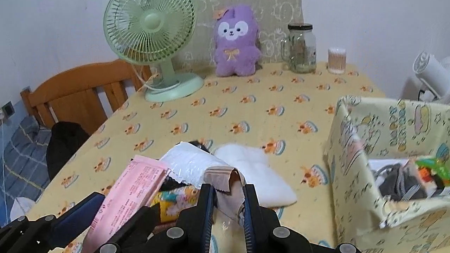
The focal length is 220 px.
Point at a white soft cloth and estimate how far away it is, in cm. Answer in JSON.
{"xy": [274, 192], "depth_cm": 21.7}
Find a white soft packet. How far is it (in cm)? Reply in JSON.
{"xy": [188, 161], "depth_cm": 14.2}
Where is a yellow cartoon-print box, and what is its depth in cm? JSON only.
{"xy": [369, 128], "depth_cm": 22.1}
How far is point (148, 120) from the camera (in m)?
0.47
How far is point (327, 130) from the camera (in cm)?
33.7
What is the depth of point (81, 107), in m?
0.86
